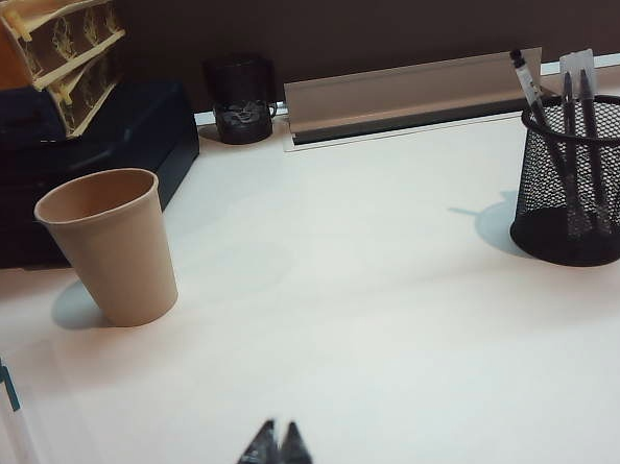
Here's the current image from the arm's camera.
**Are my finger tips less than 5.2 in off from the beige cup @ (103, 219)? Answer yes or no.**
no

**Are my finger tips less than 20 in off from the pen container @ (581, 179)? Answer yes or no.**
yes

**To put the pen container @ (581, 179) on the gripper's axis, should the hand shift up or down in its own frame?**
down

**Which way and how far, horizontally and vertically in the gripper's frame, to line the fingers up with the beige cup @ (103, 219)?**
left by 4.9 in, down by 1.6 in

